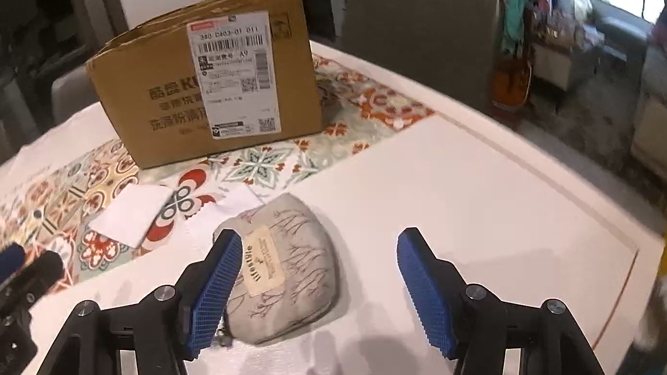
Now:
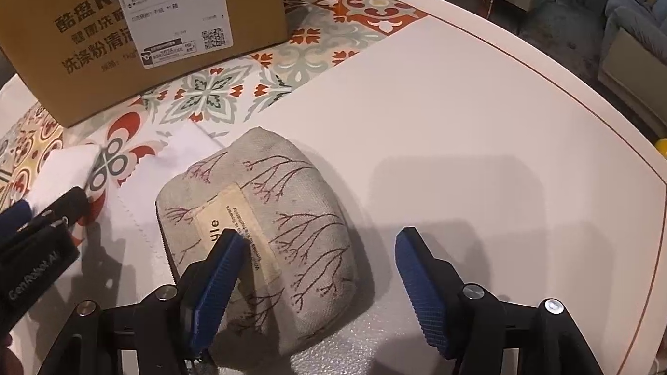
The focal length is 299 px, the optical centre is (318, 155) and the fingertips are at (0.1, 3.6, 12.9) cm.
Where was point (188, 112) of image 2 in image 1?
[243, 177]
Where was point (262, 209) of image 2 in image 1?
[281, 241]
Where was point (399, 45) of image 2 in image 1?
[406, 141]
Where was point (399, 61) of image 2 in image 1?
[404, 155]
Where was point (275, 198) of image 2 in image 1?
[290, 235]
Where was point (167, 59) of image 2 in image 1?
[231, 135]
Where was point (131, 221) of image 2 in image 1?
[192, 243]
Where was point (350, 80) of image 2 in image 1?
[363, 168]
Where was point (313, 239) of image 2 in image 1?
[310, 262]
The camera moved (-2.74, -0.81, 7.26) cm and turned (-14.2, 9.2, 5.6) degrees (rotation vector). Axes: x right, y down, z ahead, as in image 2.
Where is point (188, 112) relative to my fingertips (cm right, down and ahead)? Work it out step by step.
Same point in image 1: (243, 177)
Lens distortion: small
With the camera's turn undone = (243, 177) rotated by (14.2, -9.2, -5.6) degrees = (187, 112)
Shift in x = 187 - 188 = -1 px, too small to triangulate
Depth by eye ≈ 19.0 cm
Right of the camera ≈ -8.9 cm
Down from the camera ≈ -3.0 cm
Offset = (right, down, depth) - fingertips = (-8.9, -3.0, 19.0) - (0.1, 3.6, 12.9) = (-9.0, -6.6, 6.1) cm
Between the fingers? no
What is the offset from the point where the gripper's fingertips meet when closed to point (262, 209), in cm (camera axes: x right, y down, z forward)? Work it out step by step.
Same point in image 1: (281, 241)
Lens distortion: too large to triangulate
Depth by eye ≈ 11.7 cm
Right of the camera = (x - centre x) · depth / focal length = (262 - 318) · 11.7 / 299 = -2.2 cm
Down from the camera = (y - centre y) · depth / focal length = (209 - 155) · 11.7 / 299 = 2.1 cm
Offset = (right, down, depth) - fingertips = (-2.2, 2.1, 11.7) - (0.1, 3.6, 12.9) = (-2.3, -1.5, -1.2) cm
Between the fingers? maybe
